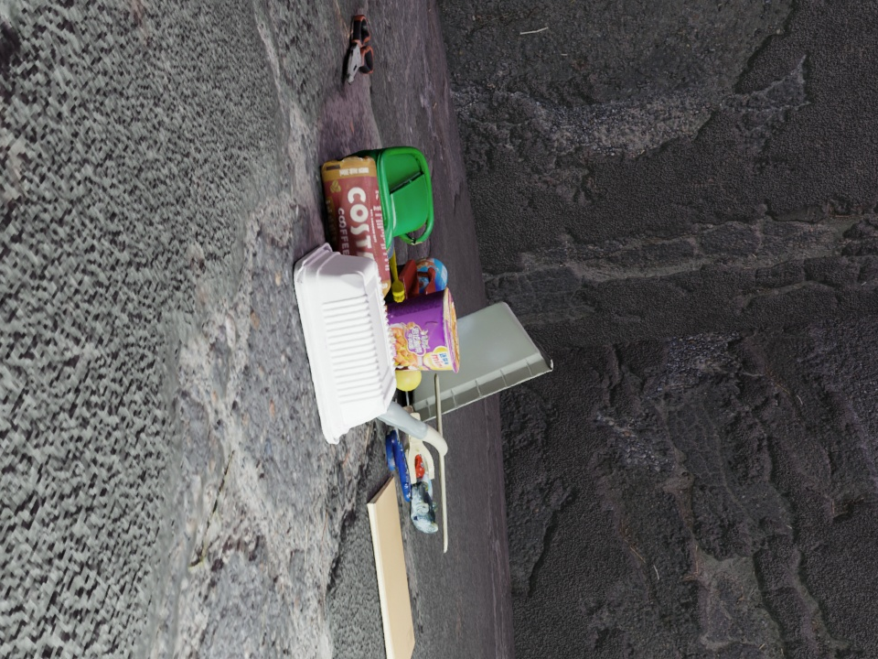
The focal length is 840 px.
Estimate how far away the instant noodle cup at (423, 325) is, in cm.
107.3
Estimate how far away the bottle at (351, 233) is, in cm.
87.8
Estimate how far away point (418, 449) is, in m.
1.116
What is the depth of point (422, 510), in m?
1.144
